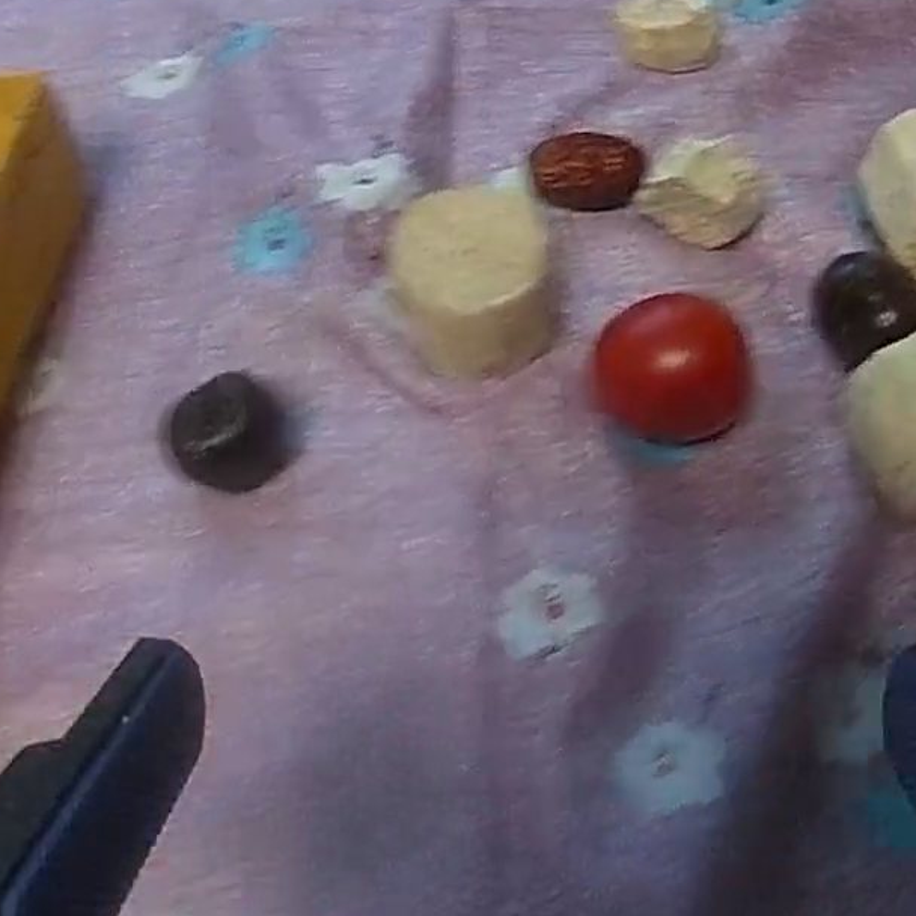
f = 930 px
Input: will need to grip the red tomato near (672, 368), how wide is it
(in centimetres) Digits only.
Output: 3.2
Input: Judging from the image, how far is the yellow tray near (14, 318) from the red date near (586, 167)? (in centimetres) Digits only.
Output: 14.5
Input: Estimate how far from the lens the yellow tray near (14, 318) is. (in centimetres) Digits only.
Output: 20.3
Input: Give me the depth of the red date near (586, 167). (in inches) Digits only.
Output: 8.4
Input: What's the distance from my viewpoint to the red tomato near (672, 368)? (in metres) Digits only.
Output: 0.173
